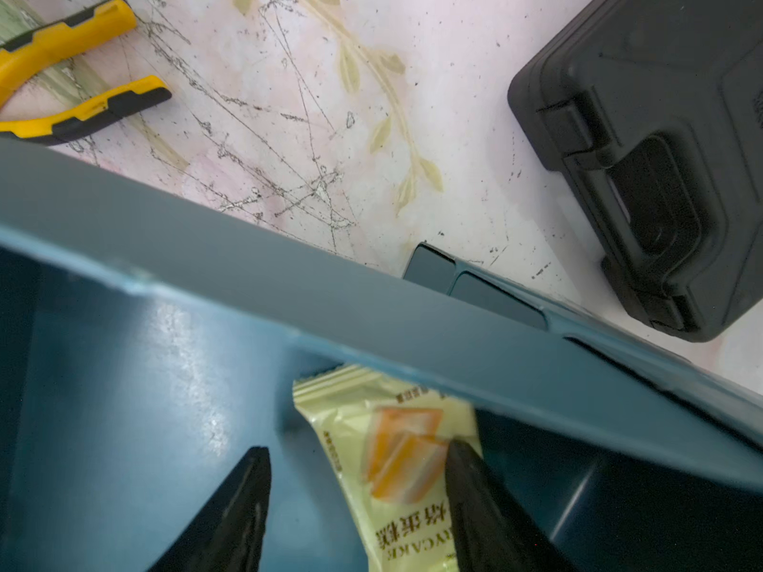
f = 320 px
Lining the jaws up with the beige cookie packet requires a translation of 0.8 cm right and 1.1 cm up.
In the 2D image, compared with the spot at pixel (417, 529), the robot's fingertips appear higher.
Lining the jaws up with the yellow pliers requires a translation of 19.5 cm left and 10.6 cm up.
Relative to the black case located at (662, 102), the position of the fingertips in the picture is lower.
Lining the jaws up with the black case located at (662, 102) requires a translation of 17.5 cm right and 9.2 cm up.
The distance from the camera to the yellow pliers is 18.1 cm.
